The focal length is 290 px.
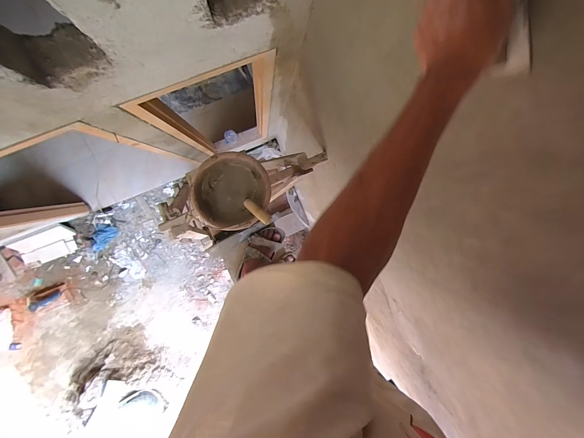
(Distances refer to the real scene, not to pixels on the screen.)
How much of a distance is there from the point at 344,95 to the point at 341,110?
0.230ft

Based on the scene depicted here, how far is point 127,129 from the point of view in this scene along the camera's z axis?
1.129 m

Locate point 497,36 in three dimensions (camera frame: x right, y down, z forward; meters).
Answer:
(0.183, -0.162, 0.258)

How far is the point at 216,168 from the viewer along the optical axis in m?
1.001

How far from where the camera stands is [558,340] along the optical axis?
0.388m

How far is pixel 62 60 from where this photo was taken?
668mm

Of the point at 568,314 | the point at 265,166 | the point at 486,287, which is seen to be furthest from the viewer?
the point at 265,166

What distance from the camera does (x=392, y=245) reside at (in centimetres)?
28.8

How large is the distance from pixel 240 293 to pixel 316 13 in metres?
0.772

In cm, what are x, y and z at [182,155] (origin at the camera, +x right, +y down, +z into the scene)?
(-77.5, -45.2, 204.8)

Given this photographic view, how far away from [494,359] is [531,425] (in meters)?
0.119

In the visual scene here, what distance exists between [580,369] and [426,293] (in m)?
0.384

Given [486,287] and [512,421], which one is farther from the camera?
[512,421]

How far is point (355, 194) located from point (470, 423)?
93.6 centimetres

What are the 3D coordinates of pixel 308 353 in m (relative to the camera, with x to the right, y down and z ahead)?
(0.010, 0.083, 0.179)

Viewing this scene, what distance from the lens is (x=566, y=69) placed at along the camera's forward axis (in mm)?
254

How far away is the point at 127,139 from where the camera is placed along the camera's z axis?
1.226 metres

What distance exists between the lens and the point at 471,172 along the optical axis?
0.420 meters

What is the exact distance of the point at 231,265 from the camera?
3.789ft

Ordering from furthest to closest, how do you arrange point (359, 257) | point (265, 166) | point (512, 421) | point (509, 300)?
point (265, 166), point (512, 421), point (509, 300), point (359, 257)

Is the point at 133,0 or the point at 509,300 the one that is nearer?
the point at 509,300

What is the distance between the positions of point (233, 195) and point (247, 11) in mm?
545
